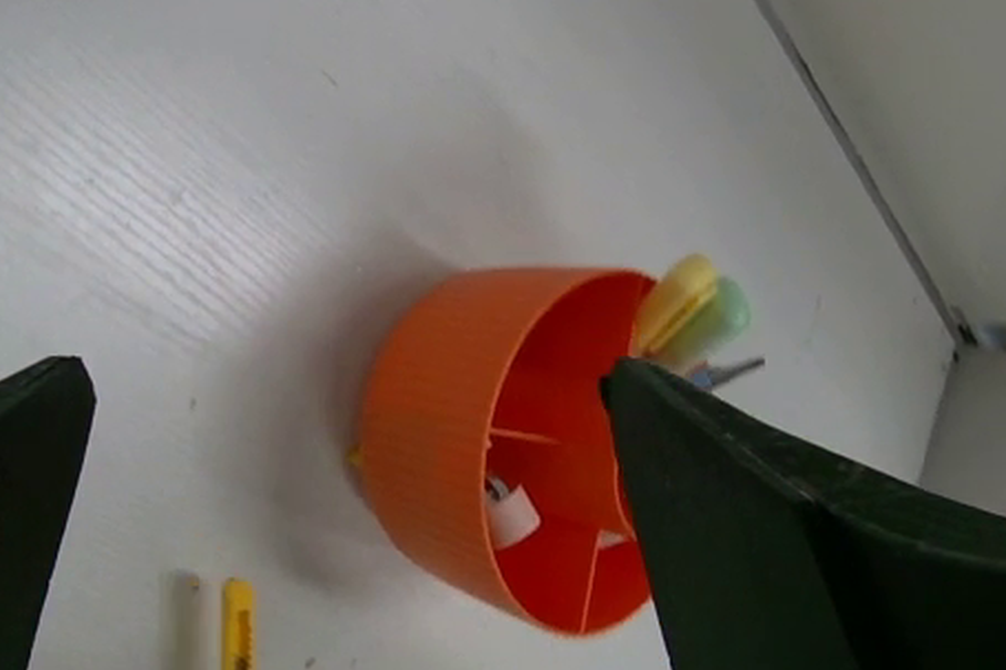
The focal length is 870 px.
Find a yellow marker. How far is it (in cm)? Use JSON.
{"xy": [682, 290], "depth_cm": 33.6}
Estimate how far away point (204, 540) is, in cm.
34.1
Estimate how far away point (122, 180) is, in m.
0.32
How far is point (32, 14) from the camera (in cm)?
29.4
